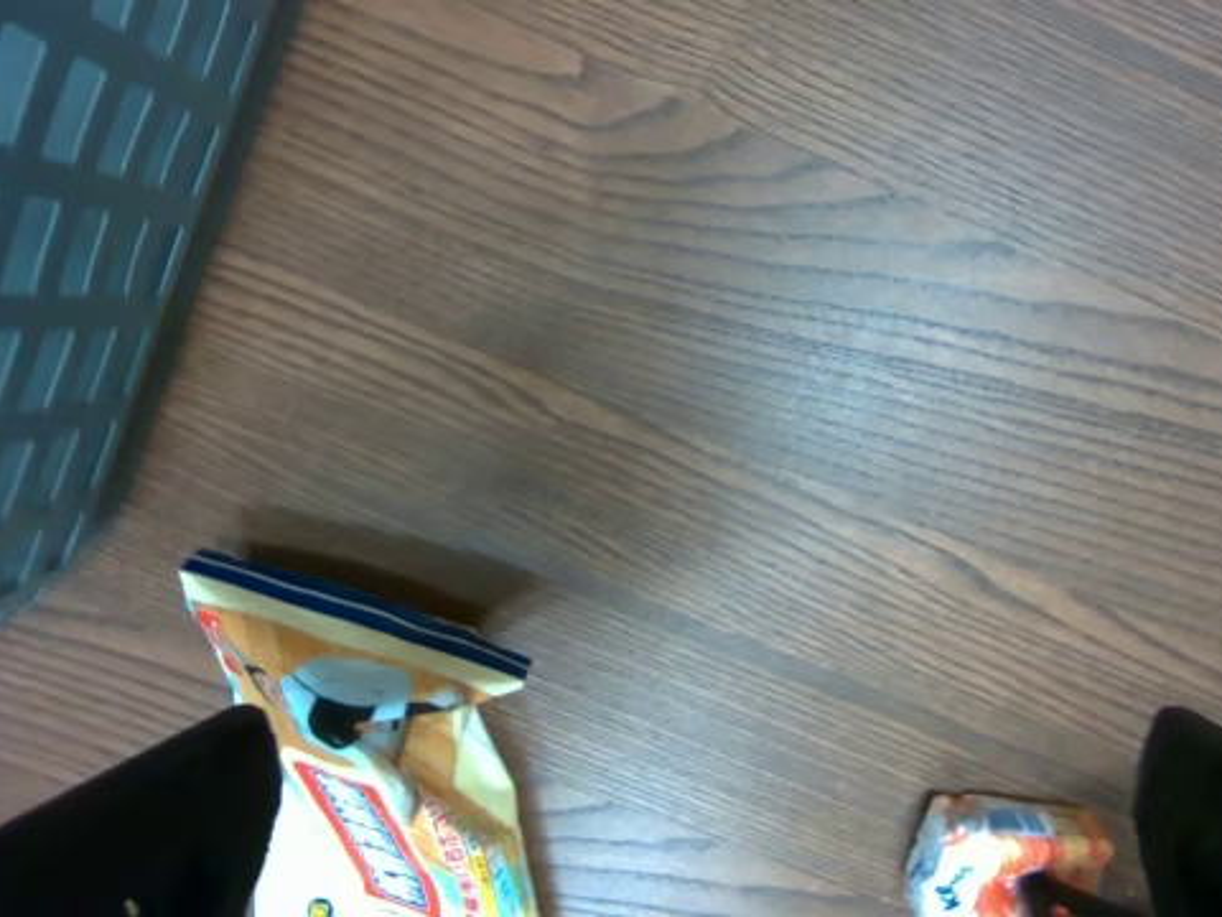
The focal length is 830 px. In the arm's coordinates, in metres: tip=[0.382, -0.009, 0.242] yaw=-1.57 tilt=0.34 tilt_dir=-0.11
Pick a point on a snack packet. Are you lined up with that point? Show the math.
Snack packet: at (991, 839)
Spot straight below the gripper: (665, 472)
Offset right in the image ≈ 0.137 m
Offset up in the image ≈ -0.149 m
Image right, in the arm's axes = (cos(yaw), sin(yaw)) = (cos(-1.57), sin(-1.57)) = (0.001, -1.000)
Image up, in the arm's axes = (-sin(yaw), cos(yaw)) = (1.000, 0.001)
Move = offset right × image right + offset up × image up = 0.137 × (0.001, -1.000) + (-0.149) × (1.000, 0.001) = (-0.149, -0.137) m
Goal = tip + move = (0.382, -0.009) + (-0.149, -0.137) = (0.233, -0.146) m
Distance to move = √((-0.149)² + (-0.137)²) = 0.202 m
Lined up (within 0.02 m)? 0.202 ≥ 0.02, so no
